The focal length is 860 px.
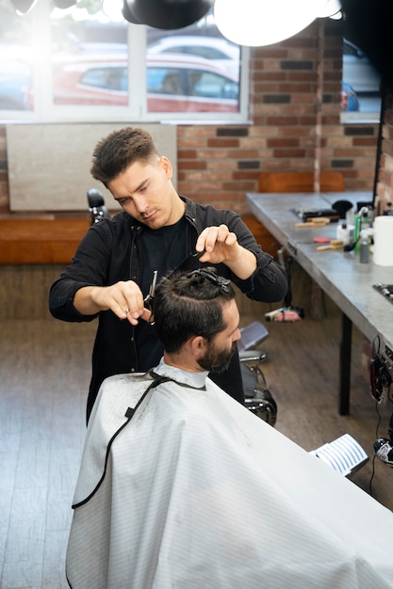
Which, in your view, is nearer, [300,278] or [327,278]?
[327,278]

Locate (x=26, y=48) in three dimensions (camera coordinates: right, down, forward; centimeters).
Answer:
(-110, -160, 559)

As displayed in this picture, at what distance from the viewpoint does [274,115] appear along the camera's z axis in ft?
19.0

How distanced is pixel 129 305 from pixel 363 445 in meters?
2.08

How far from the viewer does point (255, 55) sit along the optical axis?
18.6ft

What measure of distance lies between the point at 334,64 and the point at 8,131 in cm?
210

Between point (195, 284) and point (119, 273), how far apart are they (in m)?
0.35

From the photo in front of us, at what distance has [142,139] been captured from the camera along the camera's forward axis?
2.15m

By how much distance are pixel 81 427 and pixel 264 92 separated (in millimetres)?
2817

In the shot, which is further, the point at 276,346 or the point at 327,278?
the point at 276,346

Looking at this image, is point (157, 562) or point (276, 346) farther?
point (276, 346)

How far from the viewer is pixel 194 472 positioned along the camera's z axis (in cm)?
190

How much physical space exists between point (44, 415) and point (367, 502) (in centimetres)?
233

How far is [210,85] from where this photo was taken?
18.9 feet

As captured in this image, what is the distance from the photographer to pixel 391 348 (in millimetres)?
2721

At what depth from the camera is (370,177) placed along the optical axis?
184 inches

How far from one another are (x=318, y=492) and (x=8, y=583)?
3.95ft

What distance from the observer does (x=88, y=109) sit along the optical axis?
18.9 ft

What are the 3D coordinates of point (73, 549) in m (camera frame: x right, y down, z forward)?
(-0.29, 0.61, 2.06)

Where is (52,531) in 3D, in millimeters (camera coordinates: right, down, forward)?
(-512, 841, 3055)

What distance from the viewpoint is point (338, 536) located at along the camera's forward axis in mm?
1910

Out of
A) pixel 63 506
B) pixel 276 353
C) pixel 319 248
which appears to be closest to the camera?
pixel 63 506

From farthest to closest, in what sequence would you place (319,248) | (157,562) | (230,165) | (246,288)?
(230,165)
(319,248)
(246,288)
(157,562)
